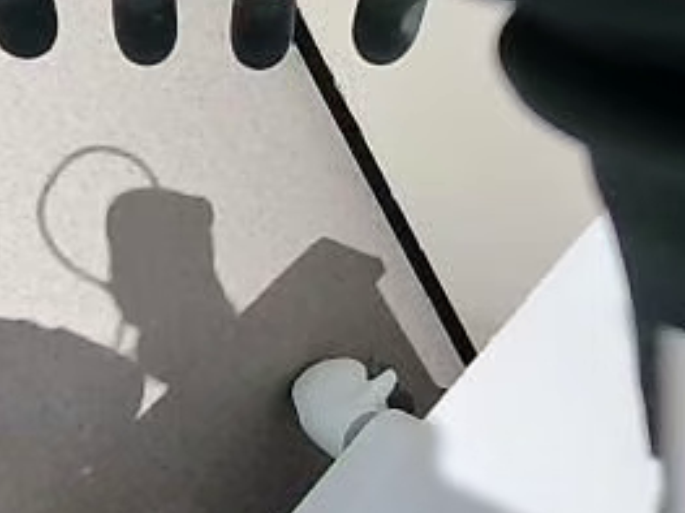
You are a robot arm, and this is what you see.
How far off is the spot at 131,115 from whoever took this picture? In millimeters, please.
722 mm
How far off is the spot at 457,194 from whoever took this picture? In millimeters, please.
805 mm
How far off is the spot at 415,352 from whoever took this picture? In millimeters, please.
934 mm
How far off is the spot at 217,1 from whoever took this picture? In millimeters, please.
770 mm
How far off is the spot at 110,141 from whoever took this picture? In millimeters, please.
712 mm
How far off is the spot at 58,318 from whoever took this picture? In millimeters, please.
693 mm
